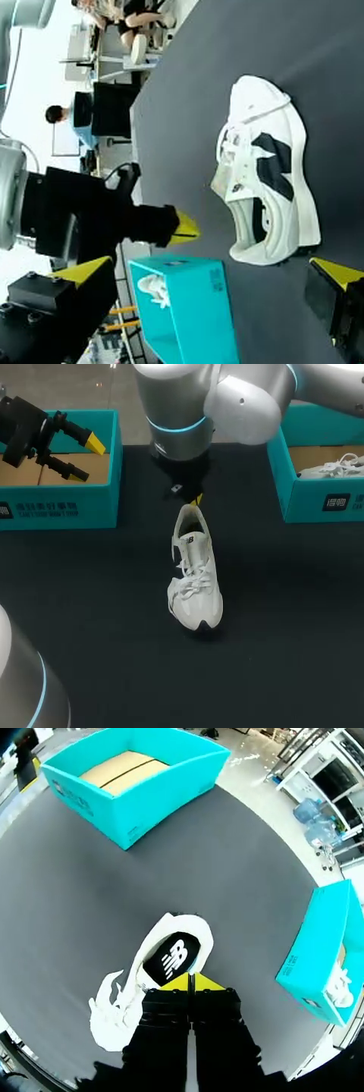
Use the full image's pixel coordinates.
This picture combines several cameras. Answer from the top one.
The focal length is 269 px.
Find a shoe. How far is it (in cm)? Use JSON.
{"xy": [265, 175], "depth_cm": 34.1}
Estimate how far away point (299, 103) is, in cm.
37.8
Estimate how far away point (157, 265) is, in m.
0.63
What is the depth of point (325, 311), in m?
0.09
